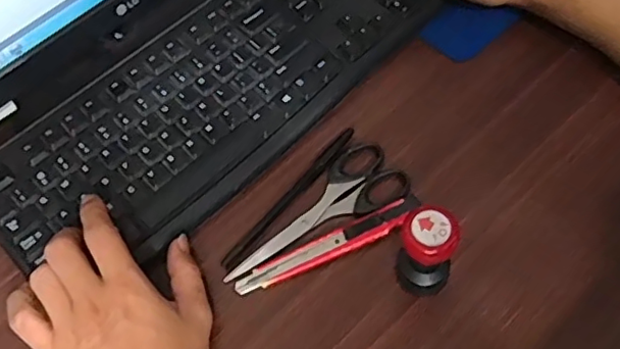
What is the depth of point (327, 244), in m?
0.426
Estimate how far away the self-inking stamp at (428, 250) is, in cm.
39.5
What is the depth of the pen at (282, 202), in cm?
46.2
